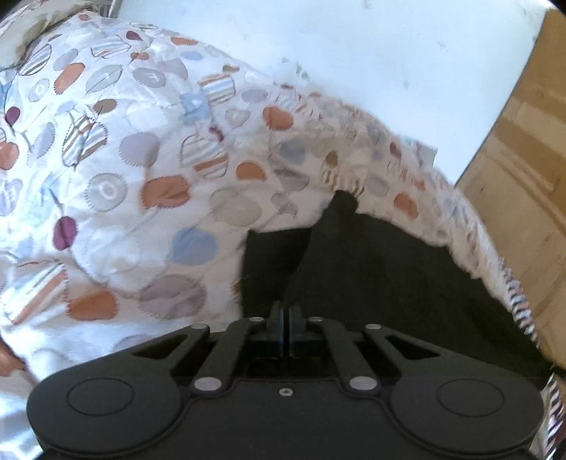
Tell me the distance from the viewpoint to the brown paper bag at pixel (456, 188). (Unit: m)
No brown paper bag in view, so I can't say.
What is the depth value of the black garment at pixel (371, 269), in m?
0.327 m
